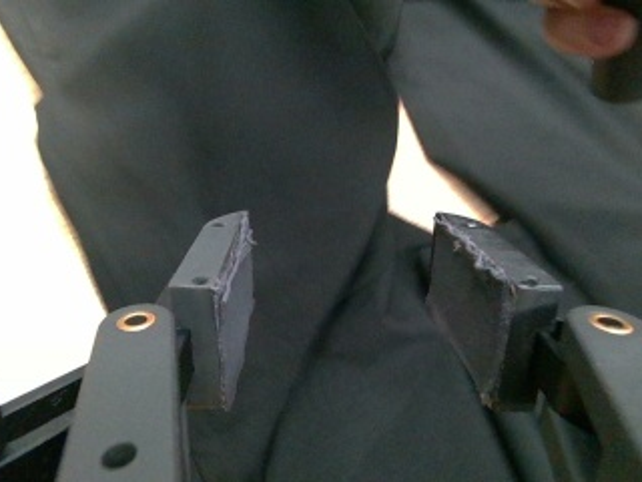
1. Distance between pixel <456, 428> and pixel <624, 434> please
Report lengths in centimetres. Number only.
19.6
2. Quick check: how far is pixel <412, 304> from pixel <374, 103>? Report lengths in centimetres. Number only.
12.9
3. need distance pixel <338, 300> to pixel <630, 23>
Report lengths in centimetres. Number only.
16.3
